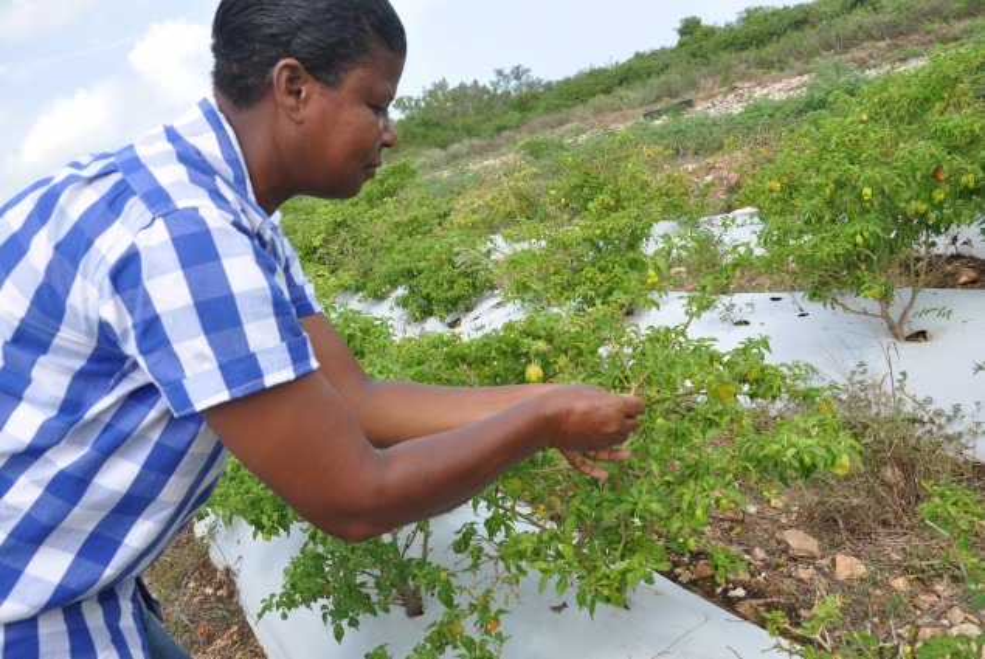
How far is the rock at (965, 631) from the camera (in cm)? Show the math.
Endpoints: (949, 628), (982, 633)
Actual size ≈ 8.9 cm
Size in the image = √((982 − 949)² + (633 − 628)²) = 33 px
Focal length ≈ 860 px
Depth = focal length × actual size ÷ size in the image = 860 × 8.9 ÷ 33 = 231.9 cm
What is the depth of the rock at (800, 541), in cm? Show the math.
Endpoints: (780, 533), (819, 556)
Actual size ≈ 14.8 cm
Size in the image = √((819 − 780)² + (556 − 533)²) = 45 px
Depth = focal length × actual size ÷ size in the image = 860 × 14.8 ÷ 45 = 282.8 cm
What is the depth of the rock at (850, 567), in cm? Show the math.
Endpoints: (833, 567), (866, 567)
Actual size ≈ 9.9 cm
Size in the image = 866 − 833 = 33 px
Depth = focal length × actual size ÷ size in the image = 860 × 9.9 ÷ 33 = 258.0 cm
